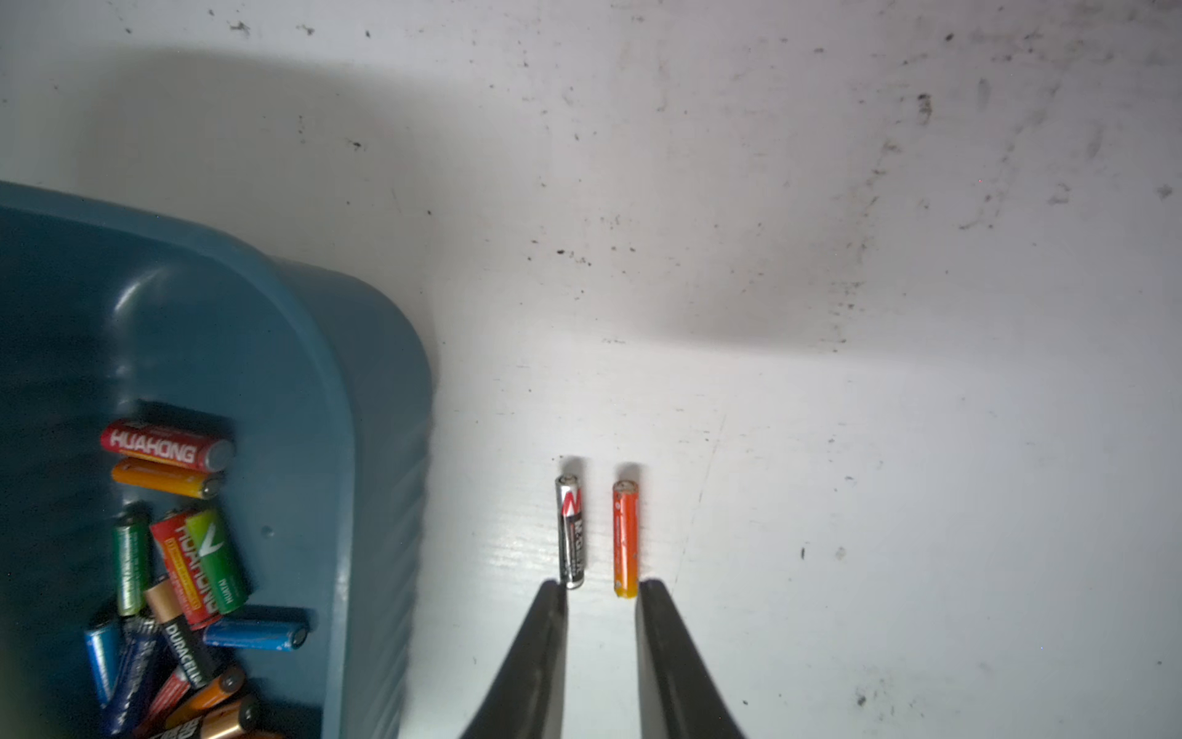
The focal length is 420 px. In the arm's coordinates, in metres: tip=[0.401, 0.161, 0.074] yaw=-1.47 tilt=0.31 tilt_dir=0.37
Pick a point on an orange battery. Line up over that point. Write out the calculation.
Orange battery: pixel (625, 494)
Going straight down, the gripper lands at: (608, 474)
Offset right in the picture ≈ 0.007 m
Offset up in the picture ≈ -0.004 m
Picture right, in the arm's axes = (cos(yaw), sin(yaw)) = (cos(-1.47), sin(-1.47)) = (0.101, -0.995)
Picture up, in the arm's axes = (-sin(yaw), cos(yaw)) = (0.995, 0.101)
Move = offset right × picture right + offset up × picture up = 0.007 × (0.101, -0.995) + (-0.004) × (0.995, 0.101) = (-0.003, -0.007) m
New position = tip + move = (0.401, 0.161) + (-0.003, -0.007) = (0.398, 0.154) m
Distance to move = √((-0.003)² + (-0.007)²) = 0.008 m
Lined up before the move (within 0.02 m)? 0.008 < 0.02, so yes
